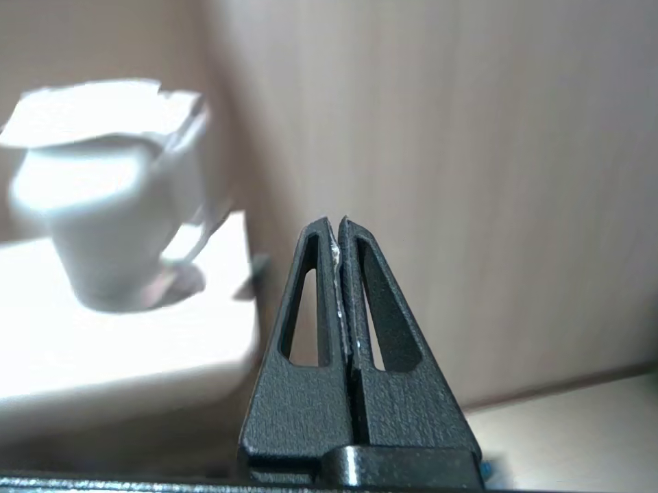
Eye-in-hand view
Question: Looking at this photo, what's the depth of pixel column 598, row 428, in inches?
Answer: It's about 45.7 in away.

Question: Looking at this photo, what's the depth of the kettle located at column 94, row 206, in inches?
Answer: It's about 13.9 in away.

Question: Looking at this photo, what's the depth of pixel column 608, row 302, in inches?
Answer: It's about 43.0 in away.

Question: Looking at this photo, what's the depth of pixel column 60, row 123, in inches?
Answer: It's about 13.0 in away.

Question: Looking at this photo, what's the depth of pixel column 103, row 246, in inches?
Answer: It's about 14.7 in away.

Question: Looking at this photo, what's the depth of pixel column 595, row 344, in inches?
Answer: It's about 47.4 in away.

